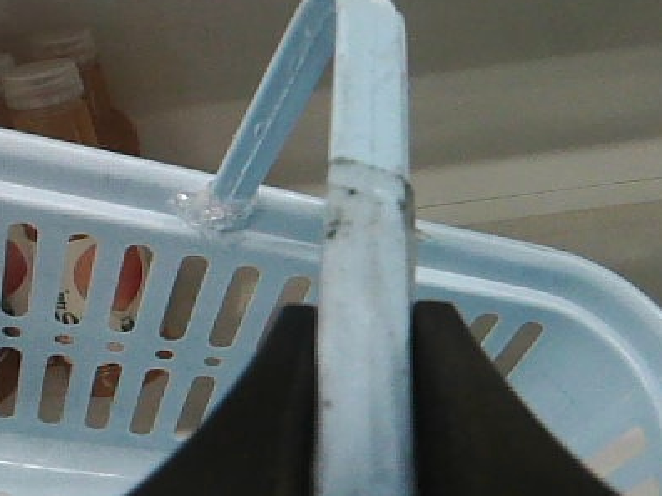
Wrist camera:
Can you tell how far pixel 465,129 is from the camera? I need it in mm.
Close to 584 millimeters.

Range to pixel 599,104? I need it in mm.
I'd estimate 596 millimeters.

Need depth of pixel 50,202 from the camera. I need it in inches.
Close to 9.9 inches.

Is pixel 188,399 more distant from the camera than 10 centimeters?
Yes.

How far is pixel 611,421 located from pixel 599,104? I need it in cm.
I get 37.0 centimeters.

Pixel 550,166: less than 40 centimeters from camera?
No.

